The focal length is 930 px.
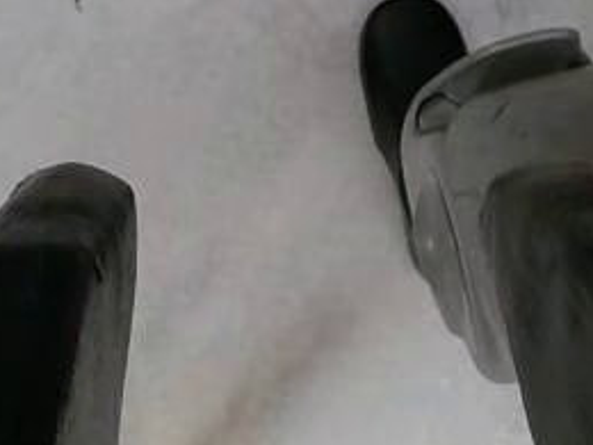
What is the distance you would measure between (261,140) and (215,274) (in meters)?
0.10

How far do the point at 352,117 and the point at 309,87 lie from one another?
3.5 cm

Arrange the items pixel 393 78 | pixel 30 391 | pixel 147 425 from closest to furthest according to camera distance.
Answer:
pixel 30 391
pixel 393 78
pixel 147 425

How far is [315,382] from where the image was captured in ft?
2.16

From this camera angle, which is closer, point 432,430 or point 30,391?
point 30,391

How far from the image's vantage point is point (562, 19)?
1.998ft

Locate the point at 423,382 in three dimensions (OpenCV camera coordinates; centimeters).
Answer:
(8.6, 10.8, 65.3)

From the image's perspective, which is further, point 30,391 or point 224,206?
point 224,206

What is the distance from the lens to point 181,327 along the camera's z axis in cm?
65.5

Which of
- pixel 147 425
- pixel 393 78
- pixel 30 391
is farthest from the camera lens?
pixel 147 425

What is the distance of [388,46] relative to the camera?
59.7 cm

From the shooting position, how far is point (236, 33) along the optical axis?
2.007ft

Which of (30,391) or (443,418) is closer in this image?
(30,391)

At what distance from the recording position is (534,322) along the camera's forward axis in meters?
0.09

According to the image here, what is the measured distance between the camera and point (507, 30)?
61.0cm

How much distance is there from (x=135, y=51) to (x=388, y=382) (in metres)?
0.28

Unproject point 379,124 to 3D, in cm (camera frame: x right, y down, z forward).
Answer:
(5.4, -6.4, 60.9)

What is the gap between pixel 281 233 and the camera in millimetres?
639

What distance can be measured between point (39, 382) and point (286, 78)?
1.851 ft

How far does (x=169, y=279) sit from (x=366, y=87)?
7.43 inches

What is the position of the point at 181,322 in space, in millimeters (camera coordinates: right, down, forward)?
(-81, 70, 655)

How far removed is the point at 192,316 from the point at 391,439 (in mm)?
161

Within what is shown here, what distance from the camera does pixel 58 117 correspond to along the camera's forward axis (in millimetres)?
625
